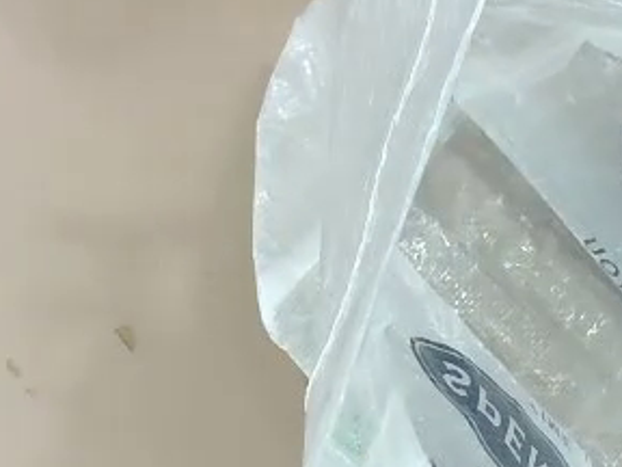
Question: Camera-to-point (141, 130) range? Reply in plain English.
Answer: Roughly 14.1 in from the viewpoint.

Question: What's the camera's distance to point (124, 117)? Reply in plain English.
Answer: 14.1 in.

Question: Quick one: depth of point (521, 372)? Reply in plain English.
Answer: Depth: 13.4 in.

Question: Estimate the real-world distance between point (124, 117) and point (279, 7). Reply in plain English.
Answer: They're about 3.5 in apart.

